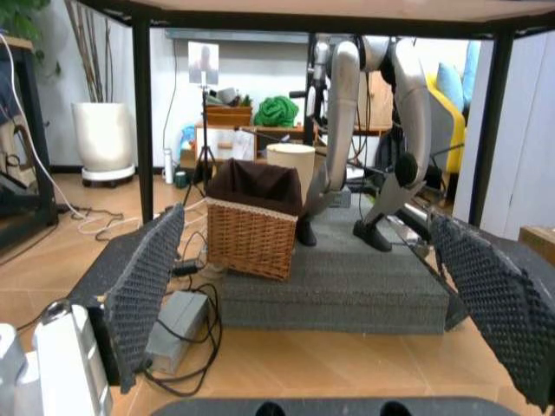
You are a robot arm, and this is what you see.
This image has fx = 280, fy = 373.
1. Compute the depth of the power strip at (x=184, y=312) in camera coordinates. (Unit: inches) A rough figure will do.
Estimated at 36in.
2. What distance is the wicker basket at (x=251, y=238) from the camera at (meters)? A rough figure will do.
About 0.94m from the camera.
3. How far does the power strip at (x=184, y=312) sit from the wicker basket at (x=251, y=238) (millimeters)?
Roughly 288mm in a straight line.
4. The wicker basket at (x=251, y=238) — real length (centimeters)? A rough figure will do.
Estimated 29cm.
